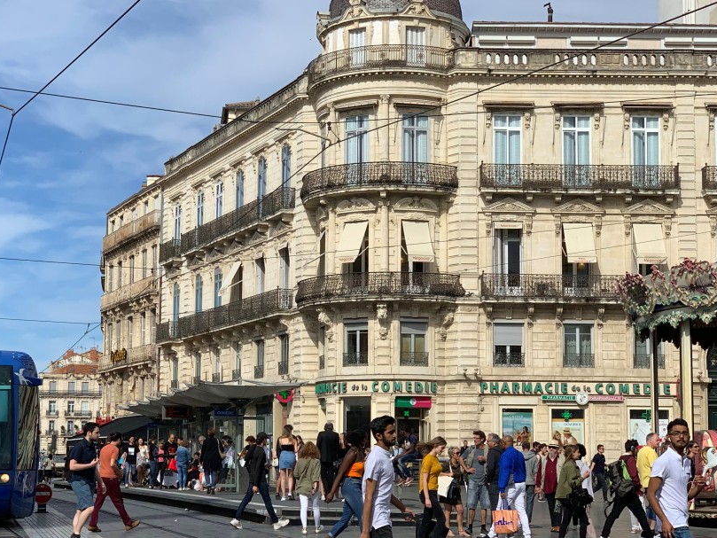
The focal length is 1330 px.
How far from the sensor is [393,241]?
4361cm

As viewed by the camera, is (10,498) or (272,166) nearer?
(10,498)

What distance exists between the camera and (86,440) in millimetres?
18515

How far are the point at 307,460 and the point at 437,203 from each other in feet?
76.0

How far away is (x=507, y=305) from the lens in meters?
43.6

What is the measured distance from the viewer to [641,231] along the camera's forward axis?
144 feet

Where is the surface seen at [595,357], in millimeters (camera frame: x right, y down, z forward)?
(7772, 2912, 43783)

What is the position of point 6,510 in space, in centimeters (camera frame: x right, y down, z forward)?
(-560, 384, 2095)

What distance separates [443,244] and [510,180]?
10.1 ft

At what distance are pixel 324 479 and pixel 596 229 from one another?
20.4 m

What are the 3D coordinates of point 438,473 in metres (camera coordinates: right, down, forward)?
(0.98, 2.52, 16.38)

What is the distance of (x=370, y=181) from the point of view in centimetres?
4356

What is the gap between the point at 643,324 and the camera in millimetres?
26440

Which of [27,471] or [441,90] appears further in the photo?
[441,90]

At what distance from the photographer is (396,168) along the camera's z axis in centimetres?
4374

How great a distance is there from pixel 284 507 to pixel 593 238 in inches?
868

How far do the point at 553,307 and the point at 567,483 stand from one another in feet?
79.9

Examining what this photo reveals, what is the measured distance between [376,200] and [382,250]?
5.56 feet

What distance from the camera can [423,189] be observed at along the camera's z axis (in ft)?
143

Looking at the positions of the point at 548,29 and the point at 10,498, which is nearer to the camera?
the point at 10,498

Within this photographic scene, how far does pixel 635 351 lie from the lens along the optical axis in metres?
44.1
